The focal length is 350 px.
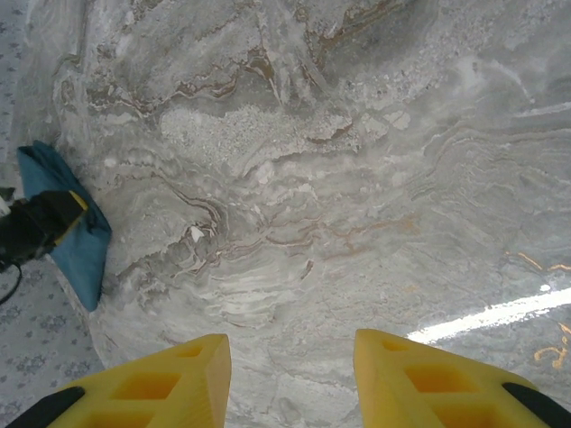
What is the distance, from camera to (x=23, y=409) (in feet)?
2.198

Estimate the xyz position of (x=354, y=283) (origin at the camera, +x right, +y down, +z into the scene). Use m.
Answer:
(0.056, 0.056, 0.281)

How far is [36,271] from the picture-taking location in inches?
31.18

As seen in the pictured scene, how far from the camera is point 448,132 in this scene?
0.208 metres

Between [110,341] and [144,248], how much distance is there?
304 millimetres

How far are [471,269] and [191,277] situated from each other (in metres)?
0.311

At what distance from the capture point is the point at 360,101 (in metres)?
0.236

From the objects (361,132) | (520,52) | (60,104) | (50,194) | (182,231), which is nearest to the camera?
(520,52)

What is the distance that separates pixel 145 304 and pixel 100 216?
146 mm

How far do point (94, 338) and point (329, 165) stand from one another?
0.688m

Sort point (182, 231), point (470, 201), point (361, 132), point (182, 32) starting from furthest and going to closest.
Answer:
point (182, 231)
point (182, 32)
point (361, 132)
point (470, 201)

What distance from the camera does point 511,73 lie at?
18.2 cm

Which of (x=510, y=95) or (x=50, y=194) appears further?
(x=50, y=194)

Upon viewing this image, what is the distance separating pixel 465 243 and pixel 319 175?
0.113 m

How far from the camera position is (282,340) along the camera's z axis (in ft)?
1.166

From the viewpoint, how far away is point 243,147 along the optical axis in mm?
315

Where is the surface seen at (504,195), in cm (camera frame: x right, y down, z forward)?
(12.6, -1.1, 19.9)

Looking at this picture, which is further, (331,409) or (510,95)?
(331,409)

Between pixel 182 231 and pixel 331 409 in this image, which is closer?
pixel 331 409

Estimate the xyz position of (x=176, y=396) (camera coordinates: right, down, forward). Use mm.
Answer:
(-19, 32, 62)

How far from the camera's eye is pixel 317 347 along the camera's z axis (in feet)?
1.073

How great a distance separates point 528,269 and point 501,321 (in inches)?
1.56

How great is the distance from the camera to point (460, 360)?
0.233ft
